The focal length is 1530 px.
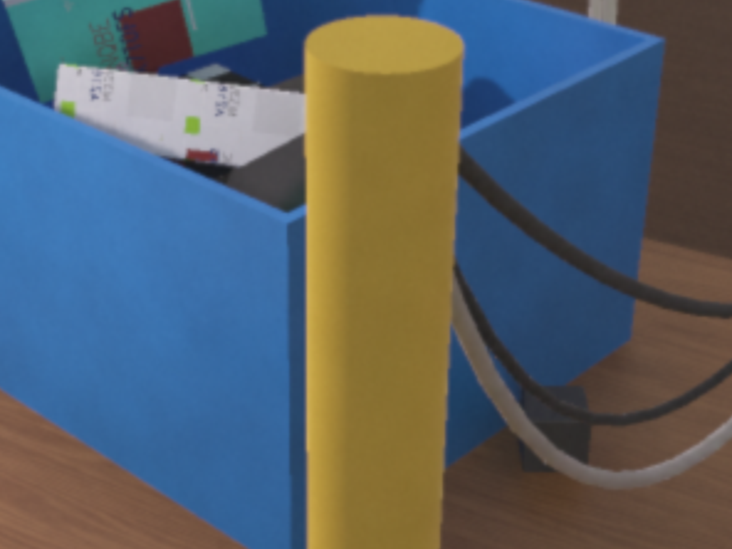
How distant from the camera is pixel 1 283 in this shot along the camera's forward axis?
0.733 metres

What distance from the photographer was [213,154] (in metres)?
0.746

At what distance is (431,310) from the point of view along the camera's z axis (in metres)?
0.287

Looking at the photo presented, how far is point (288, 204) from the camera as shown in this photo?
69.2 centimetres

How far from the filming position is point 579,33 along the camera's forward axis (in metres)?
0.765

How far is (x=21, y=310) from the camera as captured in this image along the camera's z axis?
730 millimetres

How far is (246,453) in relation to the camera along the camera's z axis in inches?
25.37
